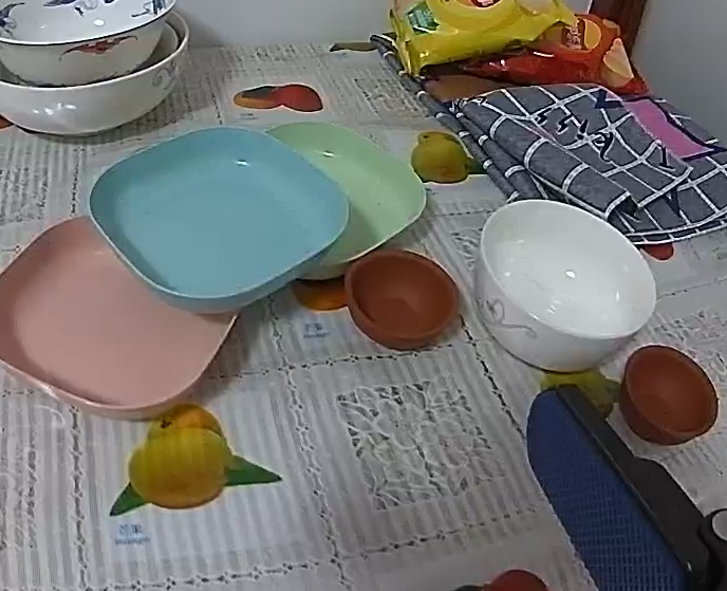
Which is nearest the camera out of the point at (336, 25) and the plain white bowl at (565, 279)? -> The plain white bowl at (565, 279).
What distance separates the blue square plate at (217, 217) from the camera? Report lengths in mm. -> 403 millimetres.
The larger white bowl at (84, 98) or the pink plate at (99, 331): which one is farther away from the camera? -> The larger white bowl.
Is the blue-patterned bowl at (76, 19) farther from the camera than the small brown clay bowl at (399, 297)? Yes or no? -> Yes.
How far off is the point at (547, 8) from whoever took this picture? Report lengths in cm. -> 58.3 centimetres.
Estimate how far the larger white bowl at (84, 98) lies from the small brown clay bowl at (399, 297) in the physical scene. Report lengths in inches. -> 10.7 inches.
